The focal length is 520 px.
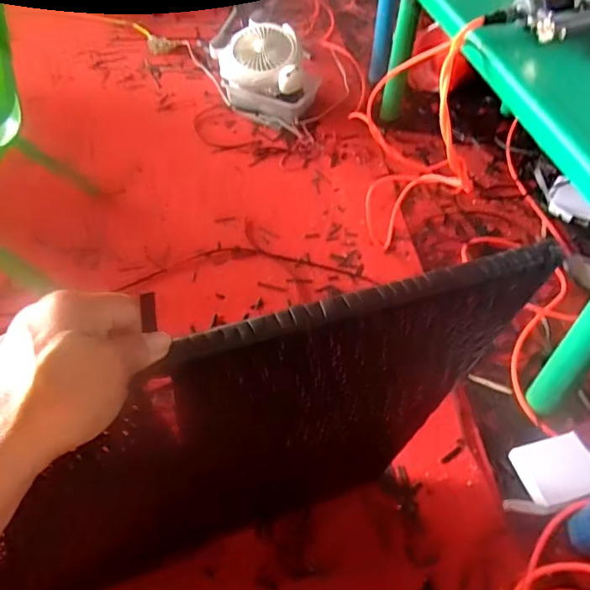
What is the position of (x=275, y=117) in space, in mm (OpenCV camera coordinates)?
(-62, -559, 1636)

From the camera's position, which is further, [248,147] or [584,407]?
[248,147]

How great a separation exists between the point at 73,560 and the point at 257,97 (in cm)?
135.3

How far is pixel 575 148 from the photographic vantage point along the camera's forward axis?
711mm

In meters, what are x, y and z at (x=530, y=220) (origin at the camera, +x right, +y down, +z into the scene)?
(0.617, -0.195, 1.362)

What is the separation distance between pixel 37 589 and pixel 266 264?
2.453 ft

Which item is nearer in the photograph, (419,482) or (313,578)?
(313,578)

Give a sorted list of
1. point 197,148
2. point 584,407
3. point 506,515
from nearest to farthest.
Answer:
point 506,515
point 584,407
point 197,148

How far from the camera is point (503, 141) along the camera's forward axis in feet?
5.252

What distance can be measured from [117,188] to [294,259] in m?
0.530

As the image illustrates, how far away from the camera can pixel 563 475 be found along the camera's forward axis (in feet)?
2.862

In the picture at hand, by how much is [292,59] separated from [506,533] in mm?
1361

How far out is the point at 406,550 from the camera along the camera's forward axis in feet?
2.706

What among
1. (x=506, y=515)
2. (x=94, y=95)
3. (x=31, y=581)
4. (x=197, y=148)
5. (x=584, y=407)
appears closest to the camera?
(x=31, y=581)

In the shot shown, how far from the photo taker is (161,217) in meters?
1.309

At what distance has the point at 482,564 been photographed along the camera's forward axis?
0.801 metres

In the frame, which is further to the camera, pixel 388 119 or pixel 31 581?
pixel 388 119

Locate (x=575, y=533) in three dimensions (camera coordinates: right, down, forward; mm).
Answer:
(431, 366, 799)

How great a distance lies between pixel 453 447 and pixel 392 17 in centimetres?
127.4

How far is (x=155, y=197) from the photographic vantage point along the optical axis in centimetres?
135.9

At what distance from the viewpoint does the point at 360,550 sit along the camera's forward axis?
800mm

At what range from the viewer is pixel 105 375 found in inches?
9.68

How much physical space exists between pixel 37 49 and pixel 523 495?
2.011 m
